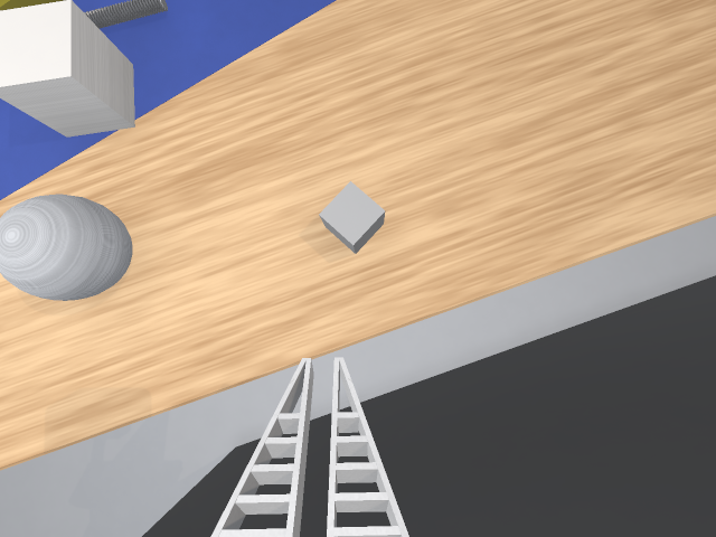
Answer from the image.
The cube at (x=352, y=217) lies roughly 11 centimetres from the fingertips.
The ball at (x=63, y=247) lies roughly 17 centimetres from the fingertips.
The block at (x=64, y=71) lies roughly 24 centimetres from the fingertips.
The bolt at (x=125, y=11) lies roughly 32 centimetres from the fingertips.
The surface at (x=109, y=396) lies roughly 20 centimetres from the fingertips.
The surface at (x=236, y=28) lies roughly 28 centimetres from the fingertips.
